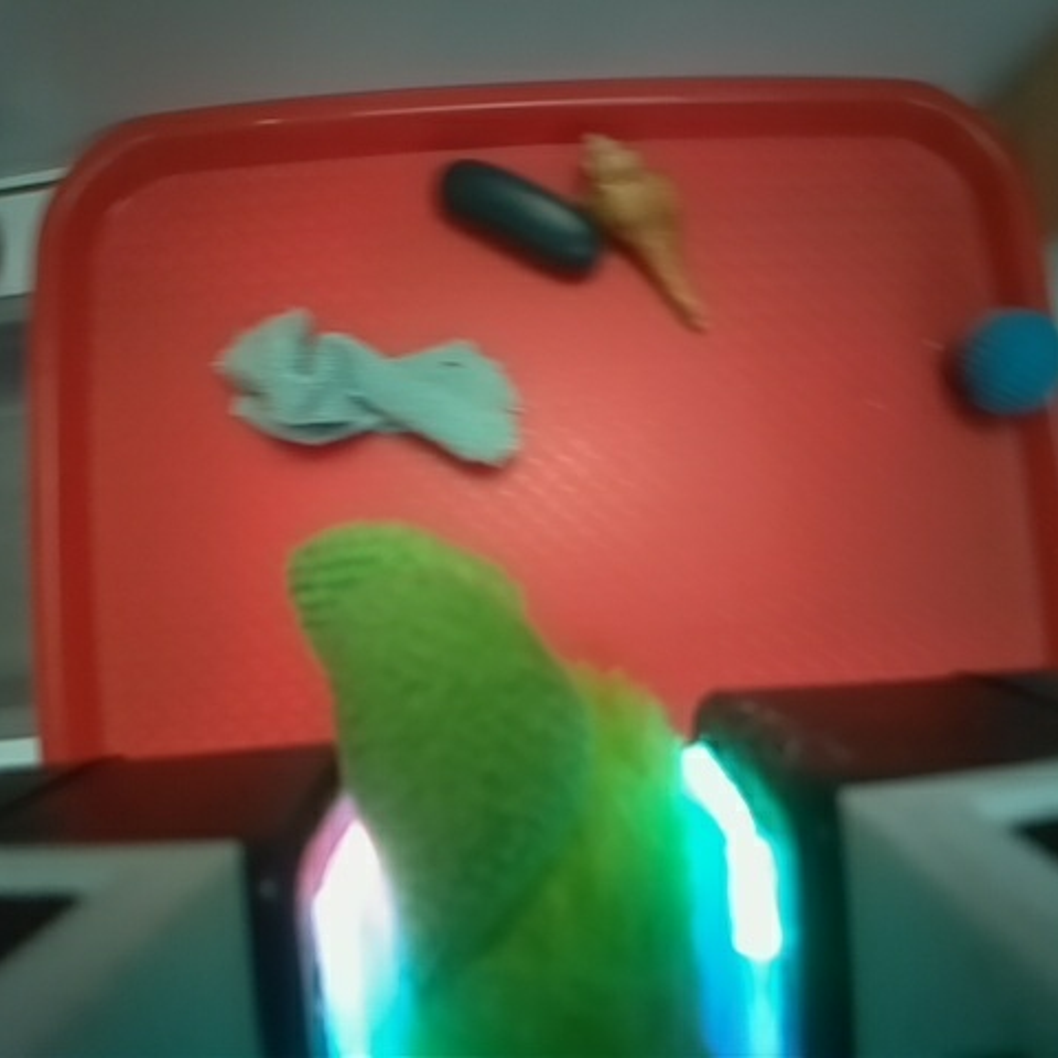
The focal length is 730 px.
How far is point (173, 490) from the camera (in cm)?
26.8
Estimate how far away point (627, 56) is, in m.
0.265
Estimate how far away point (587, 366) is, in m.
0.281
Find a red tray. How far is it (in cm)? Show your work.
Position in the image: (765, 497)
Endpoints: (34, 439), (945, 382)
Size in pixels = sqrt((945 - 34)^2 + (439 - 382)^2) = 913 px
Real size: about 35.2 cm
Distance = focal length * real size / size in pixels = 730 * 35.2 / 913 = 28.1 cm
